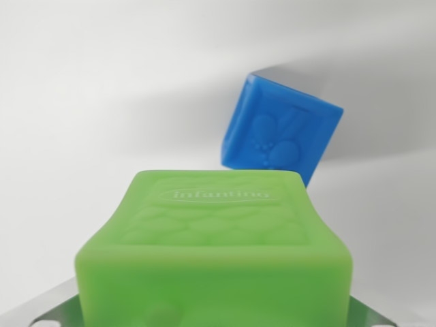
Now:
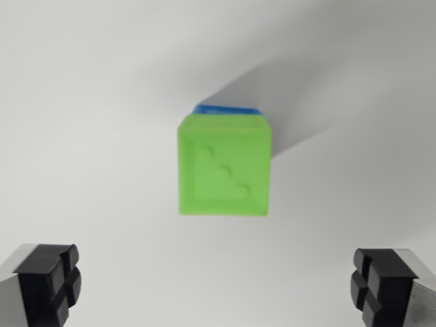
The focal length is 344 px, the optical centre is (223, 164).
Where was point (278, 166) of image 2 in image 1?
[321, 173]
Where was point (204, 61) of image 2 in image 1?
[275, 23]
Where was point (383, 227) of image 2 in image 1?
[414, 271]
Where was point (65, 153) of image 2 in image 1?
[70, 89]
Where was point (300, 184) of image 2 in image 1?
[339, 200]
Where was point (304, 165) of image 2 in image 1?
[351, 179]
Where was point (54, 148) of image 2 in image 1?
[58, 79]
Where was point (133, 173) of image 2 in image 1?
[149, 136]
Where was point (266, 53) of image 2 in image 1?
[352, 35]
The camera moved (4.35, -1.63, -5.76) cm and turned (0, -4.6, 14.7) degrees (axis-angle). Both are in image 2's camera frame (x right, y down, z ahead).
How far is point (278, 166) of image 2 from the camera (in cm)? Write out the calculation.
Same point in image 1: (321, 173)
Lens distortion: small
Without the rotation = (321, 173) rotated by (0, 4.6, -14.7) degrees = (350, 144)
Parallax in x = 350 - 278 = 72 px
Pixels from centre = 350 - 223 = 127 px
Depth = (focal length · move right - pixels from centre · move ahead) / parallax = (344 · 4.35 - 127 · (-5.76)) / 72 = (1496.4 - (-731.52)) / 72 = 2227.92 / 72 = 30.9 cm
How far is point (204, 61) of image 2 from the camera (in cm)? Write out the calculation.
Same point in image 1: (275, 23)
Lens distortion: small
Without the rotation = (275, 23) rotated by (0, 4.6, -14.7) degrees = (265, 9)
Parallax in x = 265 - 204 = 61 px
Pixels from centre = 265 - 223 = 42 px
Depth = (focal length · move right - pixels from centre · move ahead) / parallax = (344 · 4.35 - 42 · (-5.76)) / 61 = (1496.4 - (-241.92)) / 61 = 1738.32 / 61 = 28.5 cm
